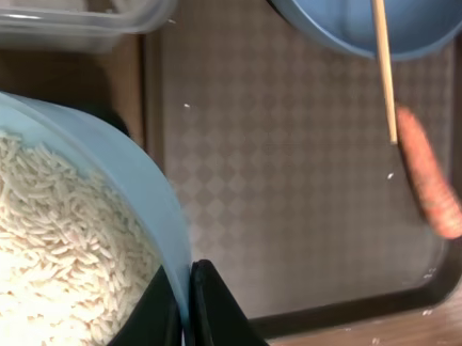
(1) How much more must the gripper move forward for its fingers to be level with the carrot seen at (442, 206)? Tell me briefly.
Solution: Close to 170 millimetres.
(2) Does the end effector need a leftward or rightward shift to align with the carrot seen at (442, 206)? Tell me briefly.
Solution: Easy: right.
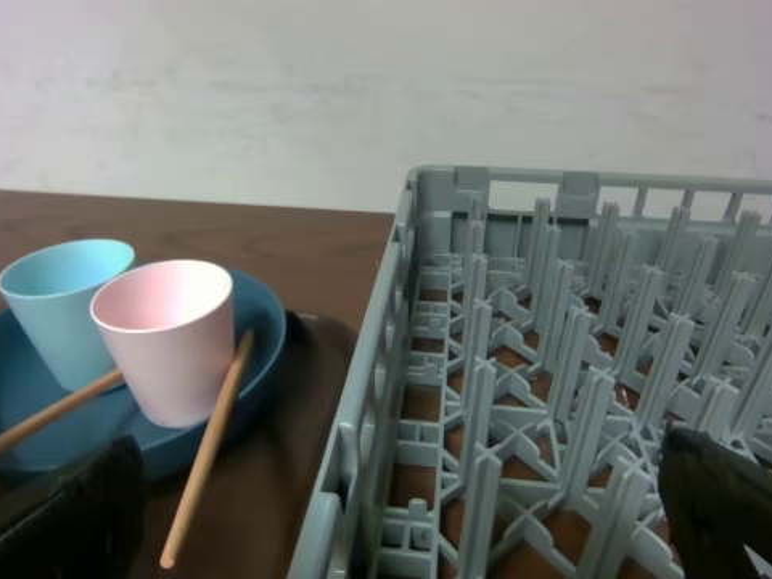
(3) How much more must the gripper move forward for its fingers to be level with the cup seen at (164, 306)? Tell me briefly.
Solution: Close to 220 millimetres.
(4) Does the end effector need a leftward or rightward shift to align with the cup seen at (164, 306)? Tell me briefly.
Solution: Easy: left.
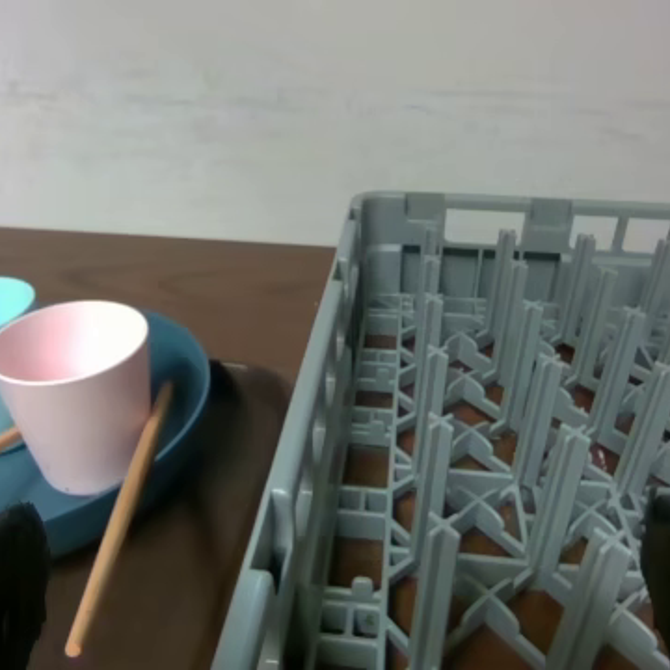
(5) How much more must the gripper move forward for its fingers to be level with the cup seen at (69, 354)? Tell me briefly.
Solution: Close to 220 millimetres.
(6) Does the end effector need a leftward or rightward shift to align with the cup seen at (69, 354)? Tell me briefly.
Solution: Easy: left.
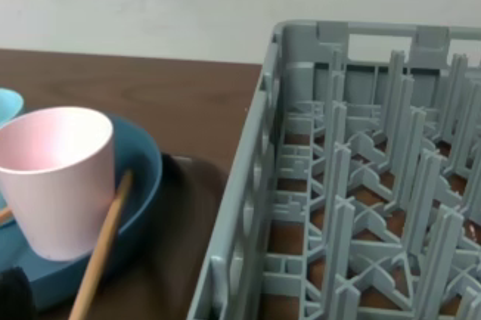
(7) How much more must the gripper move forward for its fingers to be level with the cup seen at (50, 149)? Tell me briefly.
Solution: Close to 220 millimetres.
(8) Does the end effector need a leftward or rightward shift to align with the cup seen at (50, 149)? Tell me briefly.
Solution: Easy: left.
